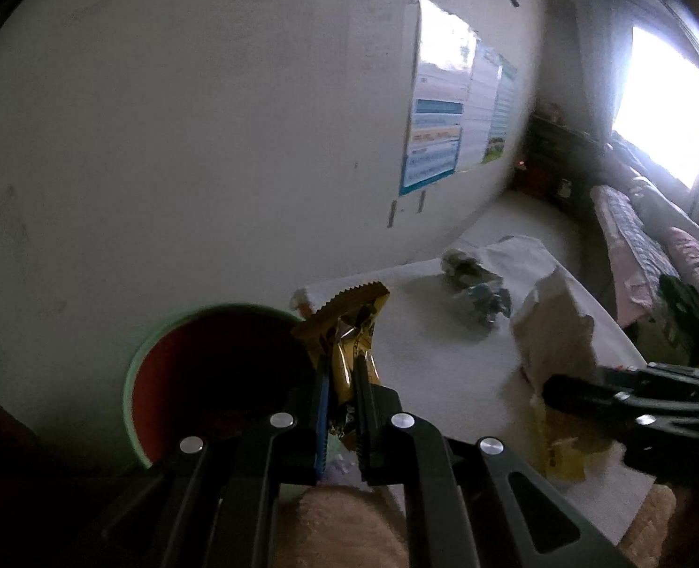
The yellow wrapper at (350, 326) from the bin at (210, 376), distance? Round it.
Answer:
Roughly 32 cm.
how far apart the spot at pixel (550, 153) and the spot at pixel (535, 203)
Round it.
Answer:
Roughly 51 cm.
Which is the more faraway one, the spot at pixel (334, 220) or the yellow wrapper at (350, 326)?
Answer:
The spot at pixel (334, 220).
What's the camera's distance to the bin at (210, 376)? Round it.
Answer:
Roughly 36 cm.
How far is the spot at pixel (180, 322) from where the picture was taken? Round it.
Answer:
Roughly 31 cm.
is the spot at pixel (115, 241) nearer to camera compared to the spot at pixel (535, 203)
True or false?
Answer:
True.
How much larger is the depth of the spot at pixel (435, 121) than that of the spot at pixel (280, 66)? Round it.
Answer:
Roughly 40 cm.
